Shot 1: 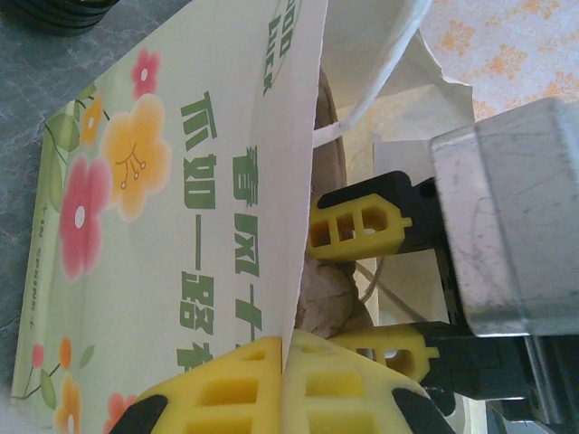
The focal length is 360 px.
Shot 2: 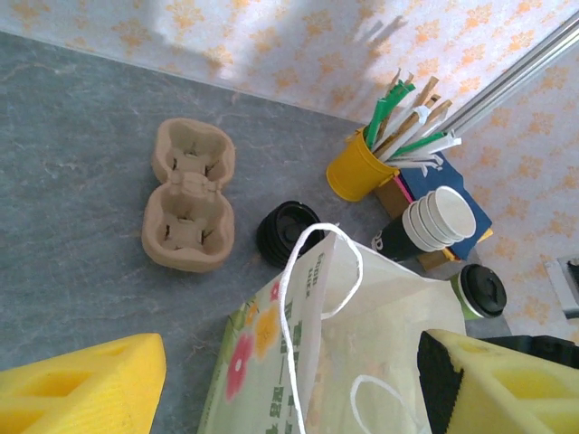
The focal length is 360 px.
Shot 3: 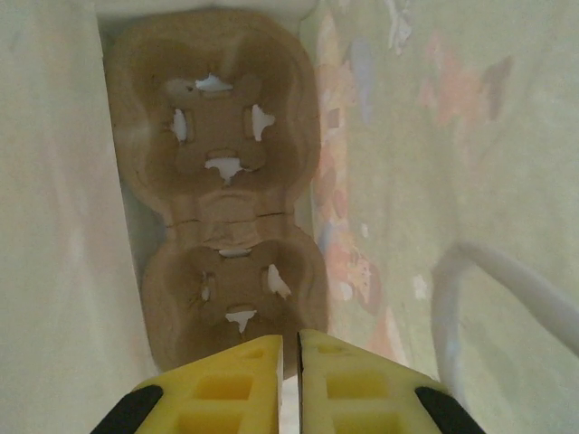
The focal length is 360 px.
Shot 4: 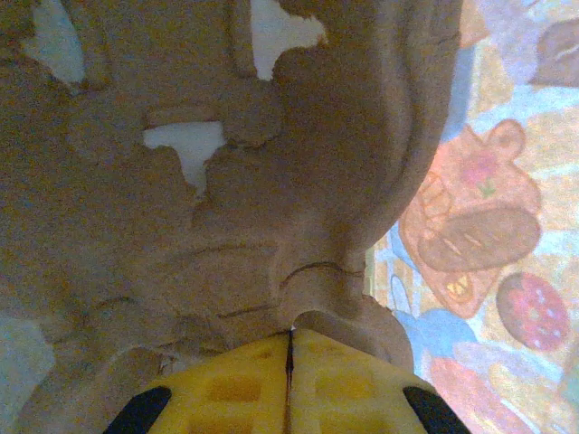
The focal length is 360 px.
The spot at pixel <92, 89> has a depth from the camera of 9.1 cm.
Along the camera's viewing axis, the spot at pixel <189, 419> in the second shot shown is 39.1 cm out.
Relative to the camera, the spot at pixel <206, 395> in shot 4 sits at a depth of 6.3 cm.
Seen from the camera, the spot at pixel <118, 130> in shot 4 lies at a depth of 9.4 cm.
